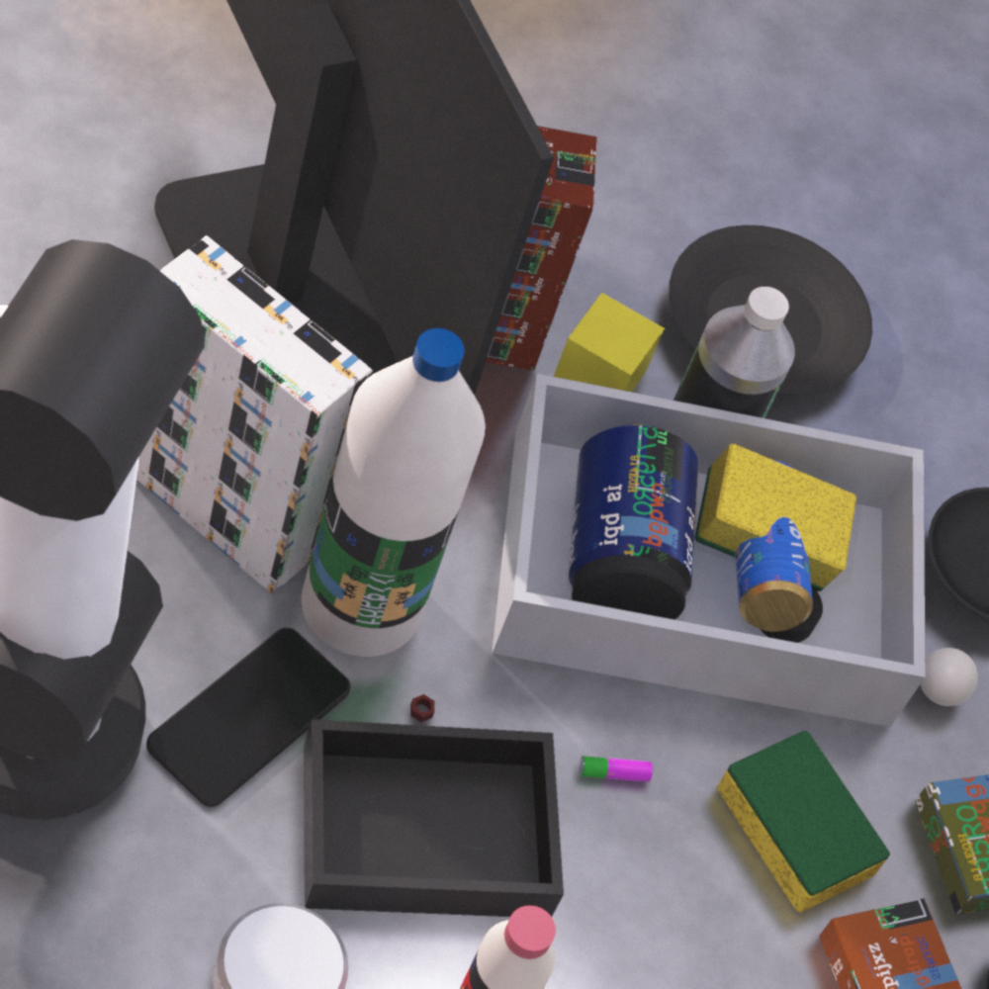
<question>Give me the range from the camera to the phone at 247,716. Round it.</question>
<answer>I'd estimate 175 centimetres.</answer>
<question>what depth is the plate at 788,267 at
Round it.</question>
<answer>208 centimetres, roughly.</answer>
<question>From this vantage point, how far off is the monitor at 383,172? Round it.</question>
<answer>Somewhere near 175 centimetres.</answer>
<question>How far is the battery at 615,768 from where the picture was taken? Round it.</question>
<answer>Estimated at 178 centimetres.</answer>
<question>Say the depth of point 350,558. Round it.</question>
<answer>Its depth is about 171 centimetres.</answer>
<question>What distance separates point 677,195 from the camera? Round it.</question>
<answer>Approximately 211 centimetres.</answer>
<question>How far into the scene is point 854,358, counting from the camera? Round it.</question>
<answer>I'd say 203 centimetres.</answer>
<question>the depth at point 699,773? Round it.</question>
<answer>181 centimetres, roughly.</answer>
